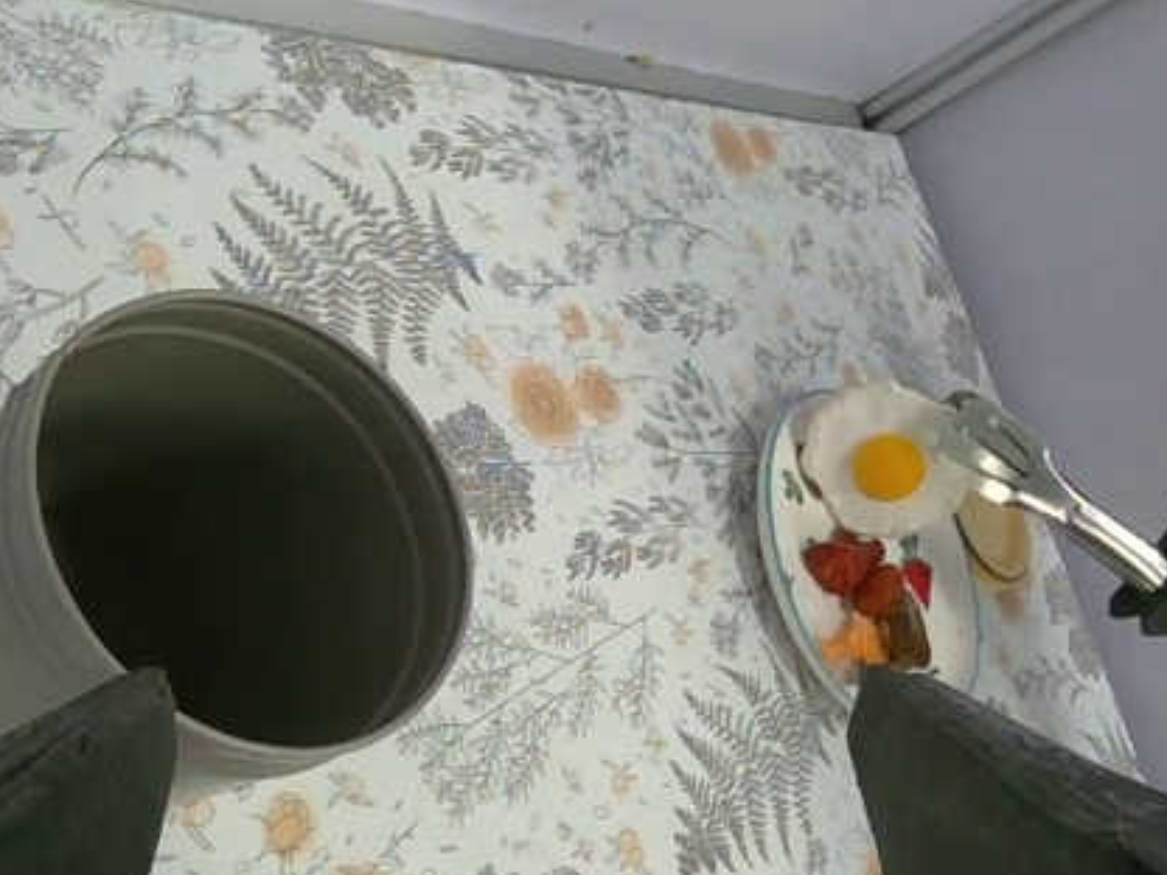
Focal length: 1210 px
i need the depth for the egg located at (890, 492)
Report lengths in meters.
approx. 0.673 m

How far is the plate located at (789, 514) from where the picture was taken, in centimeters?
approx. 65.2 cm

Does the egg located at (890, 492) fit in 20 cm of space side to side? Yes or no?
yes

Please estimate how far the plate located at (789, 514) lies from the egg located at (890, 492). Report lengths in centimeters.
approx. 6.6 cm

